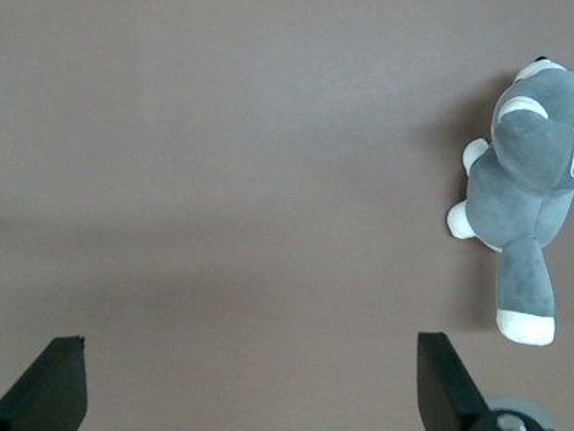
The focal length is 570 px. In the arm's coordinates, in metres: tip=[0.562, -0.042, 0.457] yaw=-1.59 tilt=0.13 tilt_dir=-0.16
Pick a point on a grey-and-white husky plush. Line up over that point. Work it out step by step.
Grey-and-white husky plush: pixel (541, 179)
Where the gripper would land: (268, 198)
Error right in the picture ≈ 0.251 m
Error up in the picture ≈ 0.024 m
Picture right, in the arm's axes = (cos(yaw), sin(yaw)) = (cos(-1.59), sin(-1.59)) = (-0.019, -1.000)
Picture up, in the arm's axes = (-sin(yaw), cos(yaw)) = (1.000, -0.019)
Move = error right × picture right + error up × picture up = 0.251 × (-0.019, -1.000) + 0.024 × (1.000, -0.019) = (0.019, -0.251) m
New position = tip + move = (0.562, -0.042) + (0.019, -0.251) = (0.581, -0.293) m
Distance to move = √(0.019² + (-0.251)²) = 0.252 m
Lined up already (within 0.02 m)? 0.252 ≥ 0.02, so no
